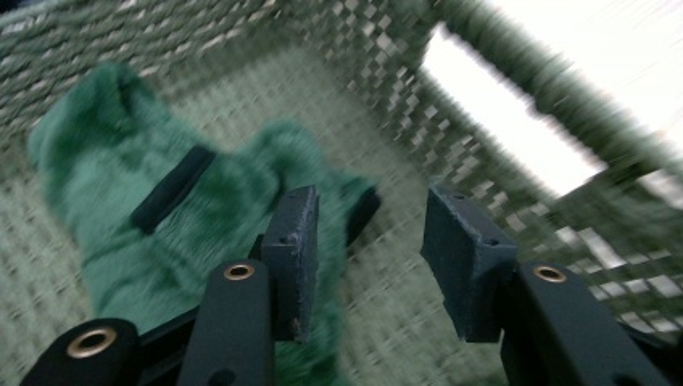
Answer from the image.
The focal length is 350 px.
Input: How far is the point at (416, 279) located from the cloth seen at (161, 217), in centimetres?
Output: approximately 14.0 centimetres
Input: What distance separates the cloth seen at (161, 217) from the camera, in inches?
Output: approximately 7.2 inches
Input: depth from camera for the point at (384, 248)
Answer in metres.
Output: approximately 0.198 metres
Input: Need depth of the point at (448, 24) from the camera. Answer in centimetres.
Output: approximately 12.6 centimetres
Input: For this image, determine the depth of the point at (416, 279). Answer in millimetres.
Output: approximately 192 millimetres
